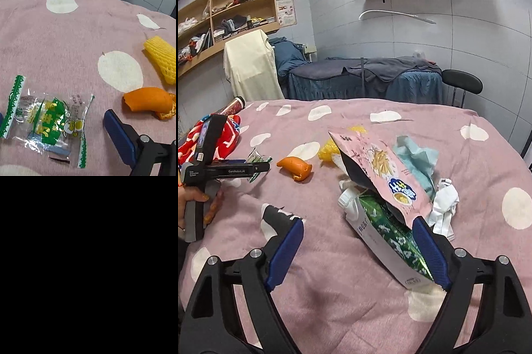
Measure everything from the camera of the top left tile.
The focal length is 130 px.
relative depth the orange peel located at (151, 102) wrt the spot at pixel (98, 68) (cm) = -3.6
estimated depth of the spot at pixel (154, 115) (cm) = 14.7
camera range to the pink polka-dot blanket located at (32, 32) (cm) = 17.2
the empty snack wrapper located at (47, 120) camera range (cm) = 11.3
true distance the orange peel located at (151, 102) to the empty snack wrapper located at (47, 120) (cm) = 10.5
